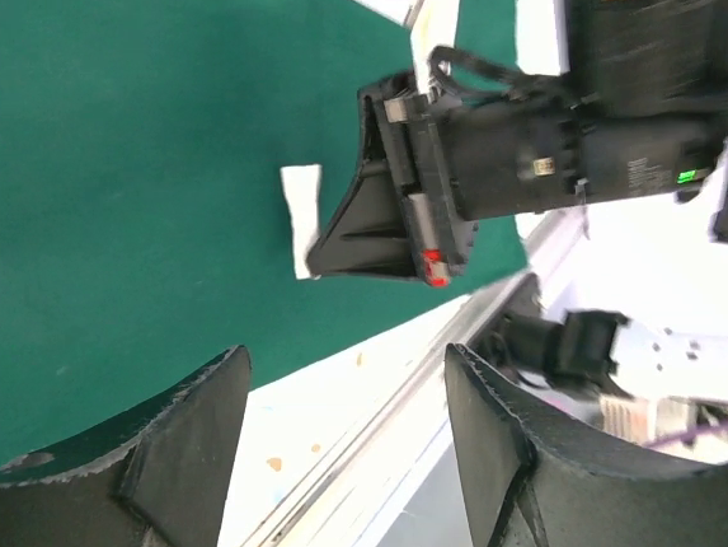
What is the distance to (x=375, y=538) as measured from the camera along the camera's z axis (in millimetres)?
447

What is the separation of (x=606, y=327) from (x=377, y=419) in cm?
24.2

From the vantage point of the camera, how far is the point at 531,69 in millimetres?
565

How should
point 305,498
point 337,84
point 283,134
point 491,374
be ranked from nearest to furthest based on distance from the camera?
point 491,374
point 283,134
point 337,84
point 305,498

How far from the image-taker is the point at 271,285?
1.068ft

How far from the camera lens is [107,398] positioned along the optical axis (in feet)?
0.844

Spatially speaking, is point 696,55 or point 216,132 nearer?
point 696,55

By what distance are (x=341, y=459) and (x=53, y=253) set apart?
0.268 meters

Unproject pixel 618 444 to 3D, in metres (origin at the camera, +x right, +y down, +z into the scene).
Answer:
(0.039, 0.026, 0.075)

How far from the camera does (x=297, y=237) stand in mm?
300

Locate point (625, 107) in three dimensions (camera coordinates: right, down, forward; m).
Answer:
(0.094, -0.059, 0.173)

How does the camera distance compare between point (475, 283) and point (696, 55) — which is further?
point (475, 283)

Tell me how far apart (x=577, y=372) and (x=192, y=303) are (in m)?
0.369

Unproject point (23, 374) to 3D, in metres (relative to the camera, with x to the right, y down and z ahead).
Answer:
(-0.156, 0.046, 0.228)

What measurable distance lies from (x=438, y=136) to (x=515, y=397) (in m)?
0.139

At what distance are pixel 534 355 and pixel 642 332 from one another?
11.2 cm

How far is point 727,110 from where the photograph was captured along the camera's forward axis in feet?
0.553

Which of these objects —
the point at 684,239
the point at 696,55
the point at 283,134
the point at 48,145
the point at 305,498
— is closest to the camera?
the point at 696,55

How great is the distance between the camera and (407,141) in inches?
8.74

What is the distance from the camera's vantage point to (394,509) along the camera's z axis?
464 mm

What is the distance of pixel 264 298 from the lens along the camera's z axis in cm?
32.3

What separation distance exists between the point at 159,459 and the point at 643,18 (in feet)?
0.564
